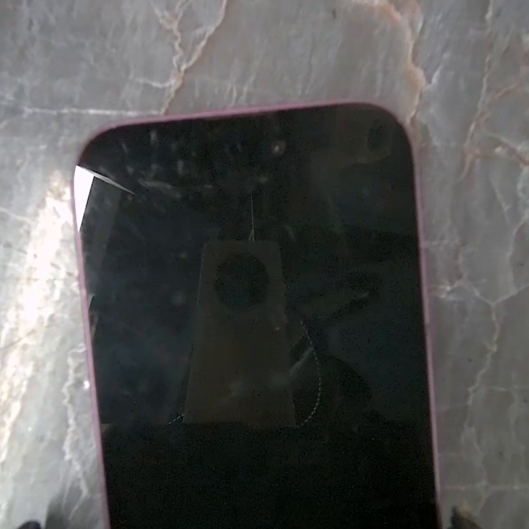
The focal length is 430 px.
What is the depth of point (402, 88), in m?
0.098
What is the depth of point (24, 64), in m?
0.095
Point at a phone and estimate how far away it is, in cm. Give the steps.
Location: (250, 248)
Edges: (98, 420), (429, 393)
Apparent size = √((429 − 98)² + (420 − 393)²) = 332 px
True size ≈ 7.5 cm
Depth = focal length × true size / apparent size = 430 × 7.5 / 332 = 9.7 cm
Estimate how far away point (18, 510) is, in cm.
9.8
